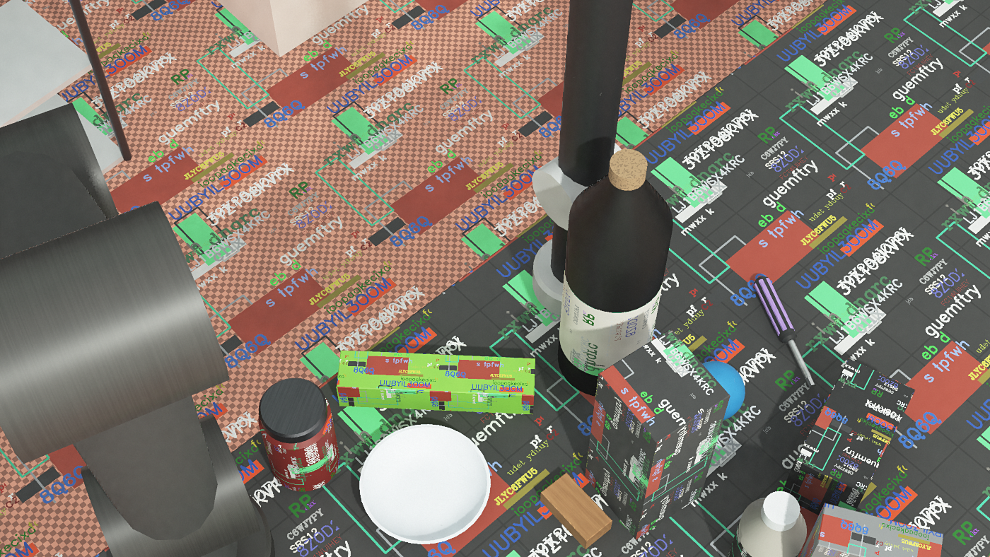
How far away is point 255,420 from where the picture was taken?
241.5 centimetres

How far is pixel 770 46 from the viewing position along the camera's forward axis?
1.65 metres

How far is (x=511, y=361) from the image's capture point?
4.518ft

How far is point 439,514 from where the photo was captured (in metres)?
1.33

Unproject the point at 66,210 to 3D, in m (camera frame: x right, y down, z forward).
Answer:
(-0.252, -0.040, 0.858)

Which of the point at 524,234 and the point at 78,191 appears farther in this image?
the point at 524,234

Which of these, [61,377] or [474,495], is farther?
[474,495]

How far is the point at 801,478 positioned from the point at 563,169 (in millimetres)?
348

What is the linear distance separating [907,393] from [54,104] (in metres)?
1.94

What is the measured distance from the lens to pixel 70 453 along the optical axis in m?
2.38

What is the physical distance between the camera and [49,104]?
2764mm

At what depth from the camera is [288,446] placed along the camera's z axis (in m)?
1.26

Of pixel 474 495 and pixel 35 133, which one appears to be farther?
pixel 474 495

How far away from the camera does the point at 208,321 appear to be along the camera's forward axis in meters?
0.74

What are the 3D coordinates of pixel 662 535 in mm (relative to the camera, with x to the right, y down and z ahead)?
(152, 234, 1323)

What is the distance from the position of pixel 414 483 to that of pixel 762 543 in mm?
327

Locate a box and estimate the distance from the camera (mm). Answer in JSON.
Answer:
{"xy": [848, 439], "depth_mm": 1292}

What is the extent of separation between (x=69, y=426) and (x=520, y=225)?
1921 millimetres
